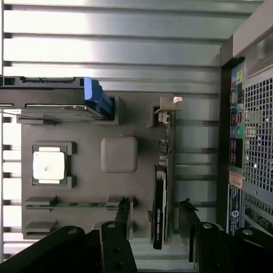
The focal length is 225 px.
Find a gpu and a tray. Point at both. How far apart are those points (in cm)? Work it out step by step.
Gpu: at (159, 207), depth ≈ 24.7 cm
Tray: at (95, 188), depth ≈ 31.8 cm
Offset across the image ≈ 8.8 cm
Depth offset = 31.8 - 24.7 = 7.1 cm
Distance = √(offset across the image² + depth offset²) = √(8.8² + 7.1²) = 11.3 cm
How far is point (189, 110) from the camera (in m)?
0.33
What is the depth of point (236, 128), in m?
0.29
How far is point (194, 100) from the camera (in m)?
0.33
